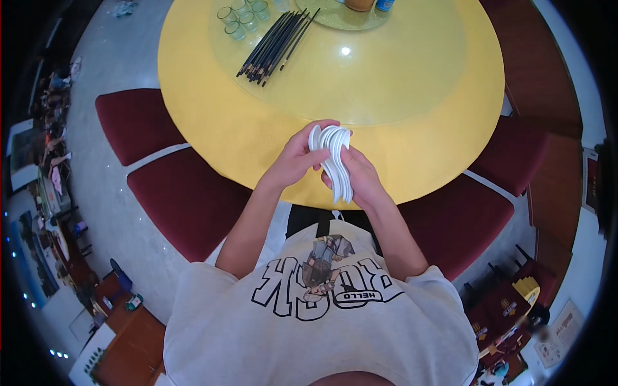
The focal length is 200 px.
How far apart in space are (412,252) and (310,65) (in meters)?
0.552

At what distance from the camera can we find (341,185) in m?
0.336

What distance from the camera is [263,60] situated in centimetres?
49.3

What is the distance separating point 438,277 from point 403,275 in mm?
74

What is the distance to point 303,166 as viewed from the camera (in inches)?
11.61

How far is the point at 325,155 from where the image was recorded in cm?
29.3

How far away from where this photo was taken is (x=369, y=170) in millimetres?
302

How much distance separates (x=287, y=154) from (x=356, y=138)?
310mm

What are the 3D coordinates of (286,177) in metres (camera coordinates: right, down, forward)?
(-0.037, -0.020, 0.308)

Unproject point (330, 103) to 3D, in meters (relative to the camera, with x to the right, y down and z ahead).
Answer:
(0.058, -0.250, 0.535)

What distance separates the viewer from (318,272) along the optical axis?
0.323 m

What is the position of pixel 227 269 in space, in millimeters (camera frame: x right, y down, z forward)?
(-161, 154, 337)

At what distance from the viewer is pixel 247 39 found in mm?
479

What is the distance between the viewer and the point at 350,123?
549 mm

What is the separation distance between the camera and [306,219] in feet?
2.136

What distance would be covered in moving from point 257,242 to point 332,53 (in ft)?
1.795
